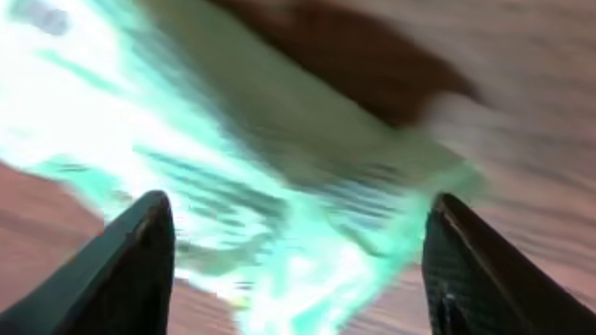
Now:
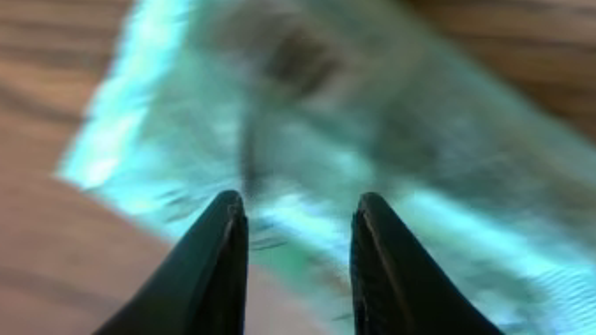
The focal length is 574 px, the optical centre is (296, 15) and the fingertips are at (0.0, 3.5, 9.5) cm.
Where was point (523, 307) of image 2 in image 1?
[271, 220]
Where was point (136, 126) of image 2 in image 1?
out of view
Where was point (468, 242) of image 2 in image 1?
[221, 167]
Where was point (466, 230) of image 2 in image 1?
[214, 158]
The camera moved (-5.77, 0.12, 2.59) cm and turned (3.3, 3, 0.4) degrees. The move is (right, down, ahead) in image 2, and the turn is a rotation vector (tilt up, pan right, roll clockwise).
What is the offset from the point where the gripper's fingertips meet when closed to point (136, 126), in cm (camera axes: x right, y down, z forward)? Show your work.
Same point in image 1: out of view, so can't triangulate
Estimated depth ≈ 12.4 cm
Right of the camera = (x − centre x) × depth / focal length = (136 − 296) × 12.4 / 574 = -3.5 cm
Down from the camera = (y − centre y) × depth / focal length = (126 − 15) × 12.4 / 574 = 2.4 cm
Offset = (right, down, depth) − fingertips = (-3.5, 2.4, 12.4) − (0.0, 3.5, 9.5) = (-3.5, -1.1, 2.9) cm
Would closing now pinch that exact spot? no
